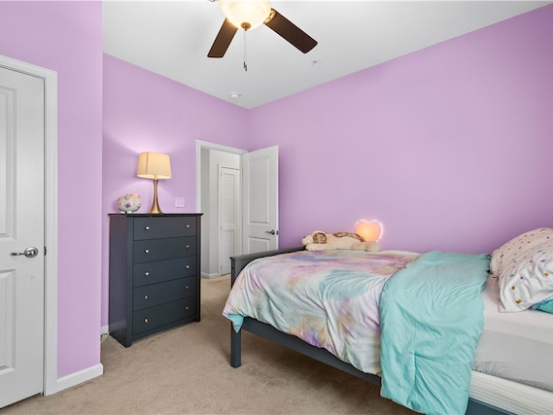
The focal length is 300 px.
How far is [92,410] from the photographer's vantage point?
1747 millimetres

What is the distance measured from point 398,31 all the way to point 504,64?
3.05 ft

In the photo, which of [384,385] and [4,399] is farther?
[4,399]

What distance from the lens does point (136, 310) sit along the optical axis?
270 centimetres

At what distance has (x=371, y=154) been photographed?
330cm

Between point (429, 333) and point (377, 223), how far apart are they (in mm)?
2003

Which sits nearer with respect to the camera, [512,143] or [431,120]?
[512,143]

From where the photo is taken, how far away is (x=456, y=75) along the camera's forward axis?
108 inches

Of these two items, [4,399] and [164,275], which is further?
[164,275]

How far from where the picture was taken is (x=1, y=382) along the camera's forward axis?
1.76 m

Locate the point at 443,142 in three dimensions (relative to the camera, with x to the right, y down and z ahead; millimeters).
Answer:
(1590, -619, 2804)

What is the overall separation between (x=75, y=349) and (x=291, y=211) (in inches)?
107

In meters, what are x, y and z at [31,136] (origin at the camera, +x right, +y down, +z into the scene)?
(-1.54, -0.45, 1.87)

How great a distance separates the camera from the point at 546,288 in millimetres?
1192

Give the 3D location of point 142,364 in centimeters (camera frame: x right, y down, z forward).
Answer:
(-103, 121, 228)

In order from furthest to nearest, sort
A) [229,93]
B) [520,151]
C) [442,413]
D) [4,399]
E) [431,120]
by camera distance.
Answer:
[229,93], [431,120], [520,151], [4,399], [442,413]

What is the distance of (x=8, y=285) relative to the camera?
70.6 inches

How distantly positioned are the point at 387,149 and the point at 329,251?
1276mm

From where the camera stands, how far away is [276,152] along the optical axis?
387cm

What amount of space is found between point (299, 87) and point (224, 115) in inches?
44.6

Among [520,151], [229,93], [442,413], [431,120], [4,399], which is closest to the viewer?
[442,413]

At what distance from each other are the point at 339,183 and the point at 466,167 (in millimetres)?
1308

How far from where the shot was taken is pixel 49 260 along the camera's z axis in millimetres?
1921
